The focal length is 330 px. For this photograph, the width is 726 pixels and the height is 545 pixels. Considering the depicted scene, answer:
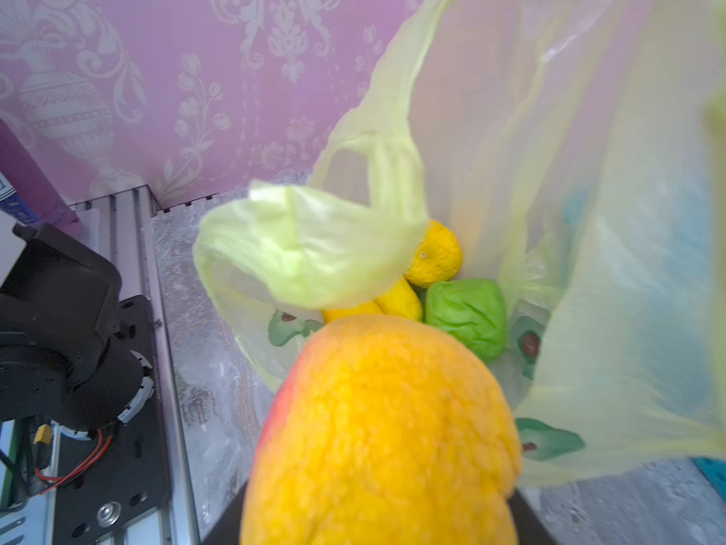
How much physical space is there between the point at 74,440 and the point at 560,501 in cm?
37.8

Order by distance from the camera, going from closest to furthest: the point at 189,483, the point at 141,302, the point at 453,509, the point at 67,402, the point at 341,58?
the point at 453,509, the point at 67,402, the point at 189,483, the point at 141,302, the point at 341,58

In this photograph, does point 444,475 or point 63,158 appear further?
point 63,158

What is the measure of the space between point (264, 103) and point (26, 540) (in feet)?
1.636

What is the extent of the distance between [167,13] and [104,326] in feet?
1.210

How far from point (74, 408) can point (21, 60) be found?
368 mm

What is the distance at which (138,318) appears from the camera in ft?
1.122

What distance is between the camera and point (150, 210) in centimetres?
47.0

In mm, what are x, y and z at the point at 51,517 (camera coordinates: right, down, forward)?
(-223, 164, 246)

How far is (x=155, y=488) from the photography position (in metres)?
0.250

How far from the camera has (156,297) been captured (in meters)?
0.371

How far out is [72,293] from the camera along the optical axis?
0.205 meters

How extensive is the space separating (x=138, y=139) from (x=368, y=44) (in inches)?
14.34

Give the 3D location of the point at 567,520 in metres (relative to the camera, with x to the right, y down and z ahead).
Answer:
(0.148, 0.168, 0.236)

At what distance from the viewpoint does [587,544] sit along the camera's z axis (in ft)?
0.747

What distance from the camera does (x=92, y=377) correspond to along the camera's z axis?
24.3 centimetres

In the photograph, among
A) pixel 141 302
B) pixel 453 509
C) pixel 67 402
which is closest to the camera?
pixel 453 509

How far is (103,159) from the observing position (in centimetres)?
45.5

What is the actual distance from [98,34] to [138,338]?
327 millimetres

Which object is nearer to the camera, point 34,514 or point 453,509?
point 453,509

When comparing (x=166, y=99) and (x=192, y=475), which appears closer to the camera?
(x=192, y=475)

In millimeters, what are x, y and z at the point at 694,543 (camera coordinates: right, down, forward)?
(232, 178, 226)

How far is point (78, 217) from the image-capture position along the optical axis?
431 mm
